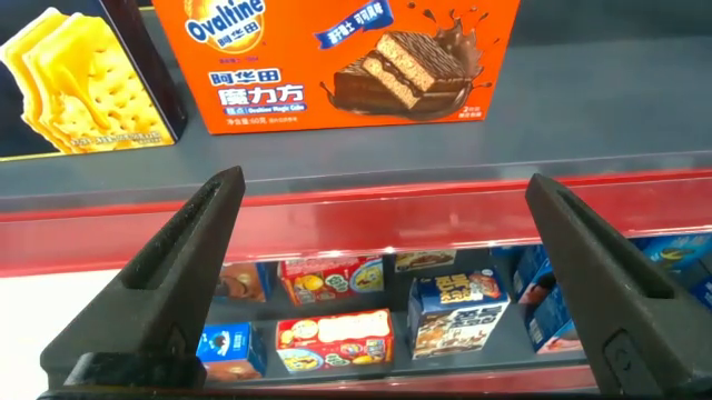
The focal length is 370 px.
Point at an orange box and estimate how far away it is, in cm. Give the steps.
Position in the image: (346, 61)
Edge pixels: (181, 67), (501, 67)
Span in pixels = 501 - 181 = 320 px
Actual span ~ 17.5 cm
Distance from the camera = focal length * actual span / span in pixels = 370 * 17.5 / 320 = 20.2 cm
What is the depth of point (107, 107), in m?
0.205
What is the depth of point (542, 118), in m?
0.238
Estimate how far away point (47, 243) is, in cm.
20.3
